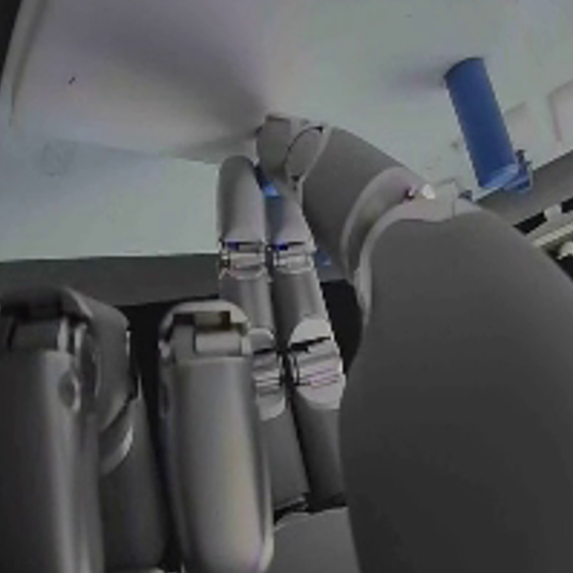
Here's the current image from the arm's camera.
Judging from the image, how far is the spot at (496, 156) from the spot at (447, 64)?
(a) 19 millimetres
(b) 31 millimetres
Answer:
(b)
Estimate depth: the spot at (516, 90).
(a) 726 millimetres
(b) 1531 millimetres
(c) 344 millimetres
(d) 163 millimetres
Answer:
(d)
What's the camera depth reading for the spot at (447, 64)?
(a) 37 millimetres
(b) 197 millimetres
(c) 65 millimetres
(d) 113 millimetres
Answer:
(d)
